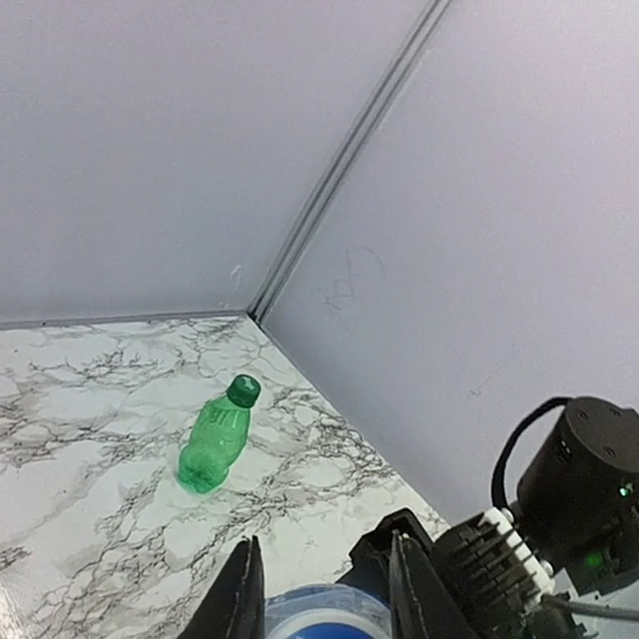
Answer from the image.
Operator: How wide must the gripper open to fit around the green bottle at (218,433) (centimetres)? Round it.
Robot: Around 5 cm across.
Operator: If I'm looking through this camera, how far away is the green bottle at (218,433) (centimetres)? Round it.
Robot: 44 cm.
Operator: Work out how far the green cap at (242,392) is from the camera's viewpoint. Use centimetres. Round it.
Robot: That's 44 cm.
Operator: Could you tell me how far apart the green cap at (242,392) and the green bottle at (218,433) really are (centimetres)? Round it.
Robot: Around 5 cm.
